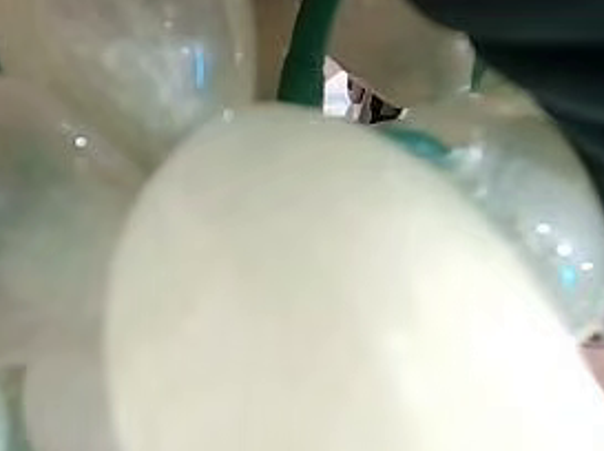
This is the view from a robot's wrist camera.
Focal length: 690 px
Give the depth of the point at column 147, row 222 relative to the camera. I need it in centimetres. 5.8 centimetres from the camera.
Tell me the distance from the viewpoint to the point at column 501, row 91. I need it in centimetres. I'd say 7.3 centimetres.
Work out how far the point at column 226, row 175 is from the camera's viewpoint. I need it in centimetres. Depth: 5.7 centimetres.
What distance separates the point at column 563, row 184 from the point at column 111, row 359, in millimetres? Best guess: 44 millimetres.
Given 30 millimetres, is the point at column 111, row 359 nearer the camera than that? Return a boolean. False
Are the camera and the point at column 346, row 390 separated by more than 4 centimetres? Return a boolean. True
